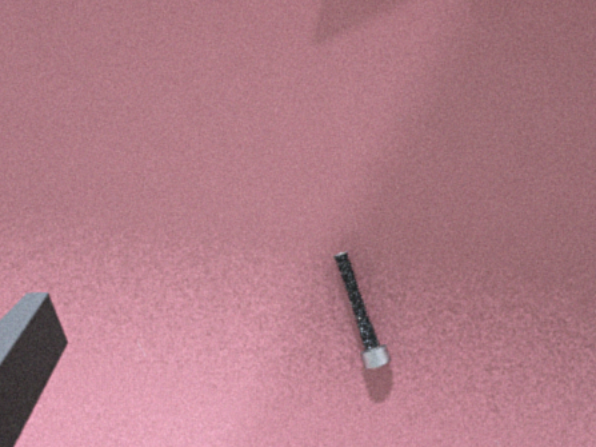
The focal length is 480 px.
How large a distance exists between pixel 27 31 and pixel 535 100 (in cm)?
20.2

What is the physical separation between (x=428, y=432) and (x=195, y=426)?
0.080m

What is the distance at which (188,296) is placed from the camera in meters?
0.177

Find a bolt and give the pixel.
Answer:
(362, 316)

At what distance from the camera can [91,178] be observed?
0.622 ft

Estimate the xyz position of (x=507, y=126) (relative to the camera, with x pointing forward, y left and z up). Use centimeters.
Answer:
(16.1, -7.1, 3.3)

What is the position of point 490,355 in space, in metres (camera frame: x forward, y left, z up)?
(0.155, -0.062, -0.043)

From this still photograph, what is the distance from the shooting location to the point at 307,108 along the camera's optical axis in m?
0.176

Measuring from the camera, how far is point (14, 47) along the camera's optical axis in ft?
0.666

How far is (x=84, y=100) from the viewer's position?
0.194 m

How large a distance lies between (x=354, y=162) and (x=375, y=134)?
0.041 feet

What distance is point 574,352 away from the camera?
0.150 m

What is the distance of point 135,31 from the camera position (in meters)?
0.193

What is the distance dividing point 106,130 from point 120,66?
26mm

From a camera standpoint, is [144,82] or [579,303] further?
[144,82]

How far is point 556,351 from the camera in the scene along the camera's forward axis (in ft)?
0.496
